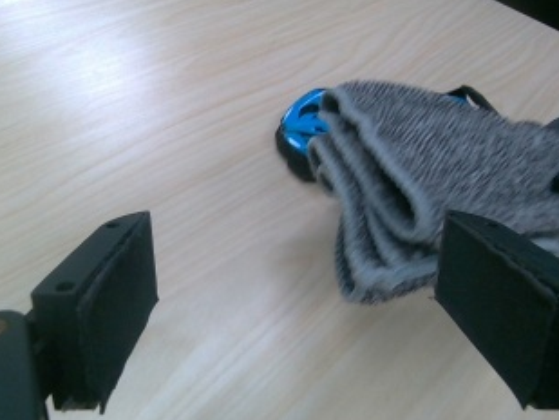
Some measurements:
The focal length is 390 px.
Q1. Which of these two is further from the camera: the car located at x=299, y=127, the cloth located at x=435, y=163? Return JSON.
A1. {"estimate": "car"}

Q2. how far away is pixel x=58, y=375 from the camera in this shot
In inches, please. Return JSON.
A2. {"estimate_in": 2.5}

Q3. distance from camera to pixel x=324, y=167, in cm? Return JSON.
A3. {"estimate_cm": 18.4}

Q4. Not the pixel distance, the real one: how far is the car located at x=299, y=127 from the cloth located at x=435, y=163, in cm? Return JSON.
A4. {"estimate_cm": 11.2}

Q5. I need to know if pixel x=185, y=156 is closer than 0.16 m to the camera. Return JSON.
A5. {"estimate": false}

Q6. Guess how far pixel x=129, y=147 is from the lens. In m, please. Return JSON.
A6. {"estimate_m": 0.251}

